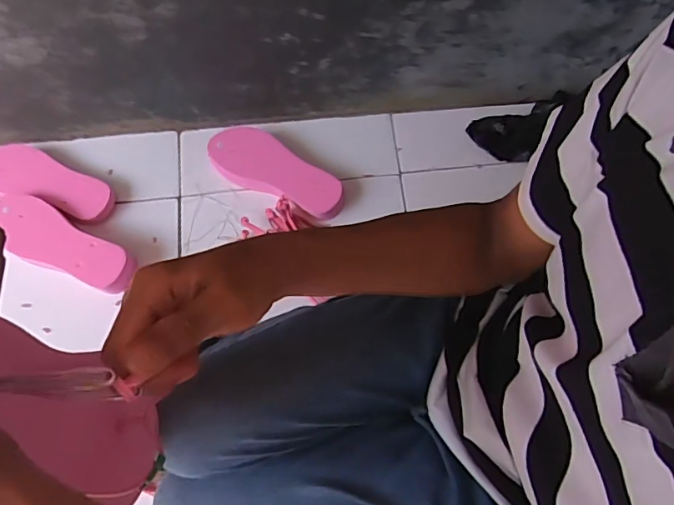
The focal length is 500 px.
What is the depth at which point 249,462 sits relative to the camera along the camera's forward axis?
0.47 m

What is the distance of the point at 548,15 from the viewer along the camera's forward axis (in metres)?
0.74

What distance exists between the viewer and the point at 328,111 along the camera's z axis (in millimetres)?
914

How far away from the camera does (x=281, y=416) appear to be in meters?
0.45

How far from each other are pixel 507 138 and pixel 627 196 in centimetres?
64.6

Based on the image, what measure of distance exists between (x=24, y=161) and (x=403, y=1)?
0.67 m

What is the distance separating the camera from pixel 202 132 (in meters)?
0.92

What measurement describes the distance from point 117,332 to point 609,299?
0.25 meters

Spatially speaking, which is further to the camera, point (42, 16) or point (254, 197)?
point (254, 197)

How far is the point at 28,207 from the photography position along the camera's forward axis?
818 mm

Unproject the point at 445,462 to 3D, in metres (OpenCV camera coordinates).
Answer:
(0.107, 0.208, 0.494)

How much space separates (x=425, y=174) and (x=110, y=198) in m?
0.55

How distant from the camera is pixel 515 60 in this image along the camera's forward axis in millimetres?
821

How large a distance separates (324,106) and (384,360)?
1.825 ft

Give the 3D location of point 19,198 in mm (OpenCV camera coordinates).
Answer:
(-522, -88, 821)

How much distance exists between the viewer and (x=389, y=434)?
0.53 metres

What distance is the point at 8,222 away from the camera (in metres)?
0.80

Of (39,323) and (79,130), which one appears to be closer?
(39,323)

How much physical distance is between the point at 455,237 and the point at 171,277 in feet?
0.80

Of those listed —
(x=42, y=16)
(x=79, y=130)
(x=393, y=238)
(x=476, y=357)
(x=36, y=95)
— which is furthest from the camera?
(x=79, y=130)

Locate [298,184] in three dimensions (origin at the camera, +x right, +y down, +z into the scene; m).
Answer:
(-0.065, -0.114, 0.838)

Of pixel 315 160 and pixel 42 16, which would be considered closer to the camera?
pixel 42 16

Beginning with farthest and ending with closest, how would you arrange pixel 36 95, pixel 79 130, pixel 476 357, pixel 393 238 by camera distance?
pixel 79 130, pixel 36 95, pixel 476 357, pixel 393 238
